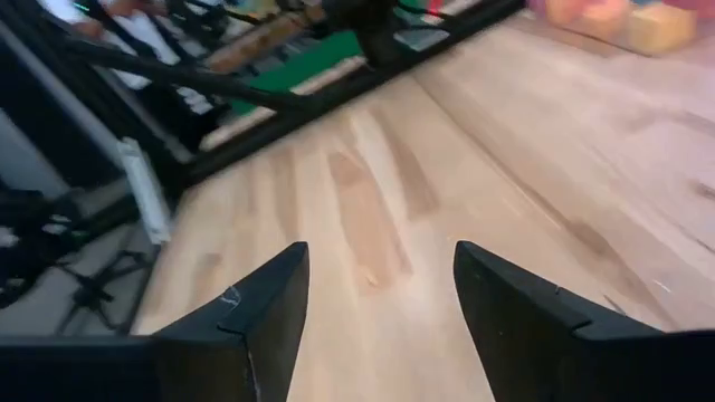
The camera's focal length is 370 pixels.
- gripper tip distance to the yellow cube near [661, 24]: 34.6 cm
